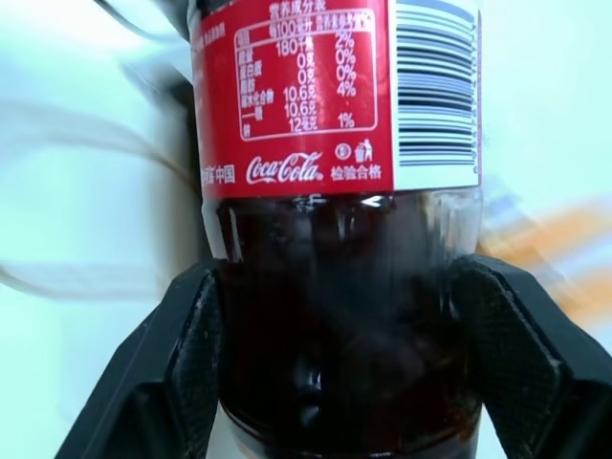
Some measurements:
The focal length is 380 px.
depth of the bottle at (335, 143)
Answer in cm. 6.4 cm
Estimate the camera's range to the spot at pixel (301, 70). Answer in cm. 6.5 cm
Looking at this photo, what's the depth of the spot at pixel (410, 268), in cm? 7.2 cm
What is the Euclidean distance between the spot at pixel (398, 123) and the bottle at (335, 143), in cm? 1.1 cm
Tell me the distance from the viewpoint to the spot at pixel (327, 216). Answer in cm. 6.4 cm
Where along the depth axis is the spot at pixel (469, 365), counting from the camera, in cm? 8.0 cm
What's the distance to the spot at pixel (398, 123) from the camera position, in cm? 6.4 cm
